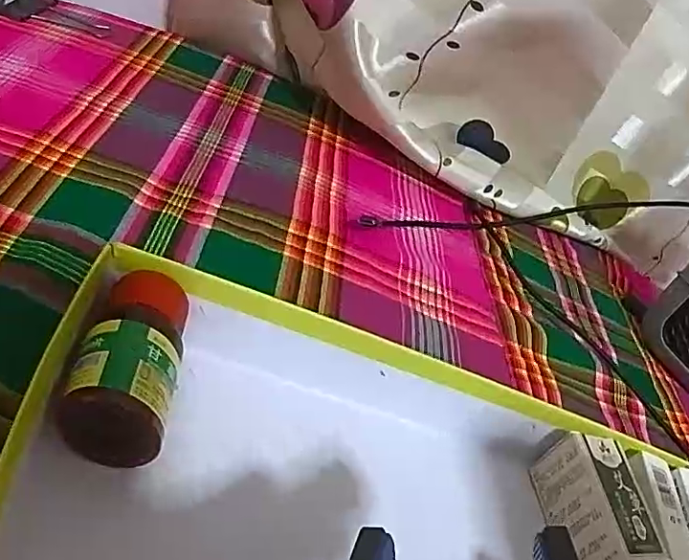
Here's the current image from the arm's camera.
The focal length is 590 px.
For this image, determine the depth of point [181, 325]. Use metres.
0.178 metres
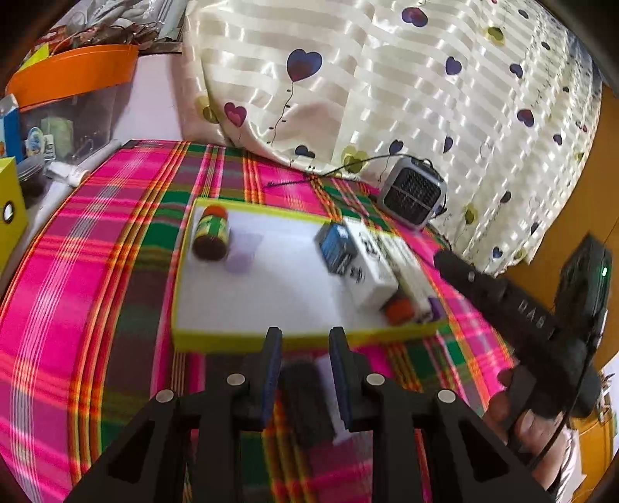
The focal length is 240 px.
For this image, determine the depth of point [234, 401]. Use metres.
0.068 metres
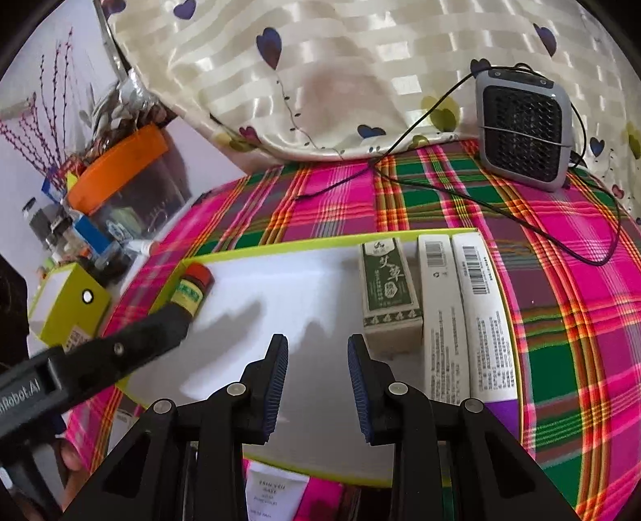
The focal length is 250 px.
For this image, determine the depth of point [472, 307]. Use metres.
0.108 metres
